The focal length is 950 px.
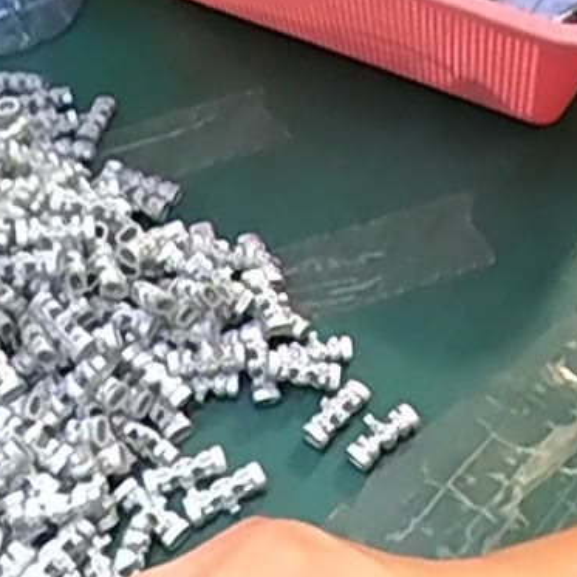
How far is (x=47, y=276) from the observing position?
1.212 ft

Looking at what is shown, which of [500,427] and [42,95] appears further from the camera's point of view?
[42,95]

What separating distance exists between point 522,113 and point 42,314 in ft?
0.802

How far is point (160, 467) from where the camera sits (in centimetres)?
35.1

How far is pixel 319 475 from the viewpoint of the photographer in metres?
0.359

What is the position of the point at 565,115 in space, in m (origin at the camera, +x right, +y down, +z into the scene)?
(0.137, -0.085, 0.460)

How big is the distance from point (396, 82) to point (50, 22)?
19.8 centimetres

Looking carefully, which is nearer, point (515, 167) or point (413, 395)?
point (413, 395)

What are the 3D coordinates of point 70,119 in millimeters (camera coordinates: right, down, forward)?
(-107, -83, 469)

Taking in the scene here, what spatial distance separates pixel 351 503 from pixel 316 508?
0.013m

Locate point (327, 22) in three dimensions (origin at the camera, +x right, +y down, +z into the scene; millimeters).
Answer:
(19, -135, 475)

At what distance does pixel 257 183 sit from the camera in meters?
0.451

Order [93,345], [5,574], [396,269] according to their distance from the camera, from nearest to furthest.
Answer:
1. [5,574]
2. [93,345]
3. [396,269]

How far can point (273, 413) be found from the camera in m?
0.372

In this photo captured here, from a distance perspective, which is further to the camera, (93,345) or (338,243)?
(338,243)

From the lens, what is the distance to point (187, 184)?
1.470 feet

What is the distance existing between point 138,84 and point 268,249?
13.8 centimetres

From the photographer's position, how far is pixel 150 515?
1.111 feet

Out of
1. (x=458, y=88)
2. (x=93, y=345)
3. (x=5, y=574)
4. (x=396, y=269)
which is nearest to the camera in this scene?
(x=5, y=574)

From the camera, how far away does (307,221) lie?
17.34 inches

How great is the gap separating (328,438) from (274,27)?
0.244 m

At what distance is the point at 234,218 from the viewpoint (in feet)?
1.437

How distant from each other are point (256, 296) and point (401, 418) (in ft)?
0.255
